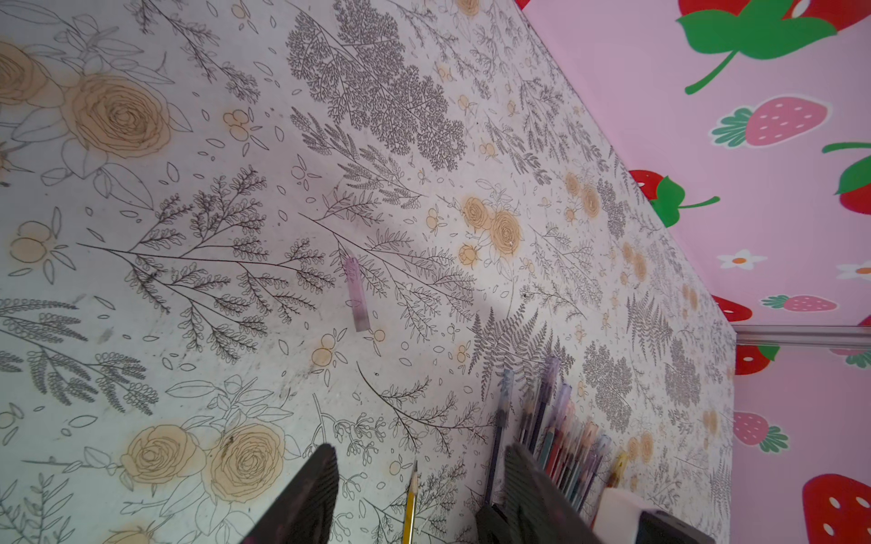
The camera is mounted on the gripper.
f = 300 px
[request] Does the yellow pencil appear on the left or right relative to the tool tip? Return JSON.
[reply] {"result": "left"}
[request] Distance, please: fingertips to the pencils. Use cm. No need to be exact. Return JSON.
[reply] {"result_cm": 28}
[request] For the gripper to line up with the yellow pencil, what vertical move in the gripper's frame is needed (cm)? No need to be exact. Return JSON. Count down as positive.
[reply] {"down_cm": 15}
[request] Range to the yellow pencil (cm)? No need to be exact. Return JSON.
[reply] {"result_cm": 22}
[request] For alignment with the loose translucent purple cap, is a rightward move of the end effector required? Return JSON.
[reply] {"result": false}
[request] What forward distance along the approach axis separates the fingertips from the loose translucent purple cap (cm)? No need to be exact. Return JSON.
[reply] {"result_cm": 12}
